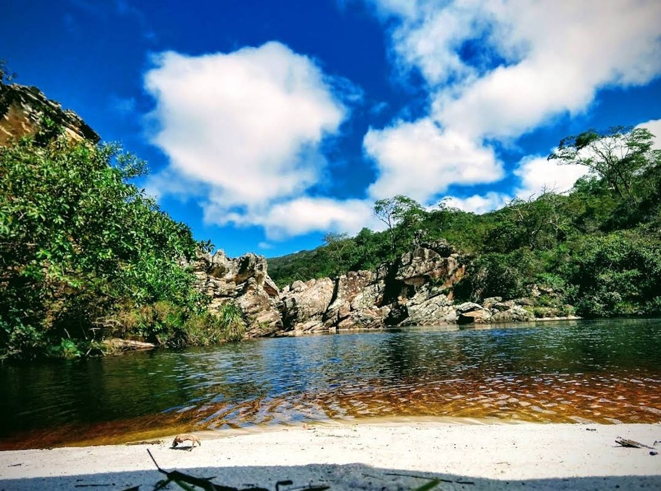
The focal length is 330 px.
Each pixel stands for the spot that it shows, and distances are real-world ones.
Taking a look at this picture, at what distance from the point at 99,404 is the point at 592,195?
90637mm

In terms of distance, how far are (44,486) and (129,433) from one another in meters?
4.72

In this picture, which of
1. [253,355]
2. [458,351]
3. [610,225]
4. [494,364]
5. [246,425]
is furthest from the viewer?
[610,225]

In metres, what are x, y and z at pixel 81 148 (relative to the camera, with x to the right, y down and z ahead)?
(-9.57, -3.71, 12.80)

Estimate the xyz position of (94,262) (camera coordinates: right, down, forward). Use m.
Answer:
(-8.36, 0.62, 11.84)

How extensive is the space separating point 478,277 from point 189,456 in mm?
59314

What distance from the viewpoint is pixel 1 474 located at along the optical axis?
413 cm

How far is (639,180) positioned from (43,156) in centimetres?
8121

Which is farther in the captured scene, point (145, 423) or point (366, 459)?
point (145, 423)

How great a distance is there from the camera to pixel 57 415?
30.2ft

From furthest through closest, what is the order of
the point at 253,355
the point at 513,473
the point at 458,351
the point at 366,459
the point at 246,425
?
1. the point at 253,355
2. the point at 458,351
3. the point at 246,425
4. the point at 366,459
5. the point at 513,473

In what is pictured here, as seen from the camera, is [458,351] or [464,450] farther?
[458,351]

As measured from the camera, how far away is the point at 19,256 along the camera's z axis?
1114 centimetres

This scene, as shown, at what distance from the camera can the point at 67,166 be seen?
1162 cm

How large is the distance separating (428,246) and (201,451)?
63093 mm

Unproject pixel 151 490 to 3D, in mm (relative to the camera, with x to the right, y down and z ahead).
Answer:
(-1645, 2250, 3061)

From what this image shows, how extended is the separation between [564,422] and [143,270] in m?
13.3

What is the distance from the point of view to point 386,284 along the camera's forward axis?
6694 centimetres

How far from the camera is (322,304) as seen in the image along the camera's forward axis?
2613 inches

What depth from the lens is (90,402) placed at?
10695 mm

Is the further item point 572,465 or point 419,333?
point 419,333

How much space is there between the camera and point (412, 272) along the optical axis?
6247cm

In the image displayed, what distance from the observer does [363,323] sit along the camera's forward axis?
198ft
